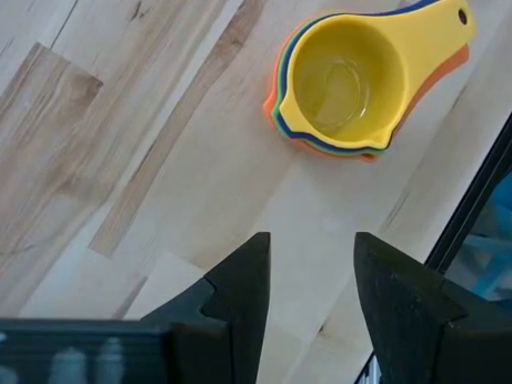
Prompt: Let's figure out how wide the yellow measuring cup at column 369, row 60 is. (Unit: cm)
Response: 7 cm.

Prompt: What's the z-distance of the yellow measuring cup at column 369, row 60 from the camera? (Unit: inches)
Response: 9 in.

